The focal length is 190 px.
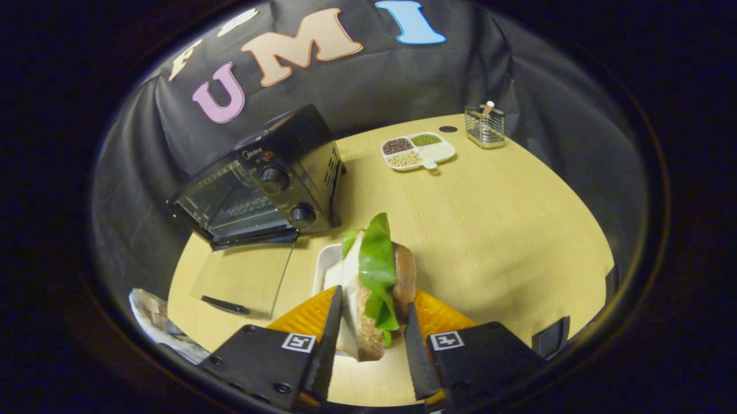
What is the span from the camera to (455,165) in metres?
0.323

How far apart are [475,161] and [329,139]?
0.300 metres

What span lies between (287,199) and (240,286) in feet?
0.678

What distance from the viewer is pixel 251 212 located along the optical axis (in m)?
0.348

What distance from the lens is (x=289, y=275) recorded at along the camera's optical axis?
0.246 metres

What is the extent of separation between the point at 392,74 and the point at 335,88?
18.7cm

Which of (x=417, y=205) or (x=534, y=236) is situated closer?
(x=534, y=236)

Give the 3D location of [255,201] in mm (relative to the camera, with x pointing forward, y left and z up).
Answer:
(350, 254, 32)

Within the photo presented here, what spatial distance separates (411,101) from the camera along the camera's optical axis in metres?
0.506

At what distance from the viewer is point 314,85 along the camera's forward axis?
0.451 metres

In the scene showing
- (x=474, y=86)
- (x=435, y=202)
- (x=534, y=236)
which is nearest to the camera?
(x=534, y=236)

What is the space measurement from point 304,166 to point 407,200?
167 millimetres

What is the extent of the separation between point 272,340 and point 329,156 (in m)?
0.343

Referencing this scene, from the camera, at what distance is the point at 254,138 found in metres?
0.164

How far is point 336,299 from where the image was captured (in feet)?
0.386

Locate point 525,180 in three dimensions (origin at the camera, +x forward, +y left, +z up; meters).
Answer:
(0.251, -0.271, 0.070)

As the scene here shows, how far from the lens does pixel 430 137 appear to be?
40.8 centimetres

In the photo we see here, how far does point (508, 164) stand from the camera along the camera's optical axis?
287mm

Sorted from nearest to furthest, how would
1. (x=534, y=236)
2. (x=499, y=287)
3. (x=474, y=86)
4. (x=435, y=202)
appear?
(x=499, y=287)
(x=534, y=236)
(x=435, y=202)
(x=474, y=86)

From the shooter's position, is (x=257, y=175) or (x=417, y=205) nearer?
(x=257, y=175)

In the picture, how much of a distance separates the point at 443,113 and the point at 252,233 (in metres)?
0.687

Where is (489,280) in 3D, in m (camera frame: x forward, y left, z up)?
(0.171, -0.131, -0.085)

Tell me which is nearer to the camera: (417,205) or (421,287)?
(421,287)
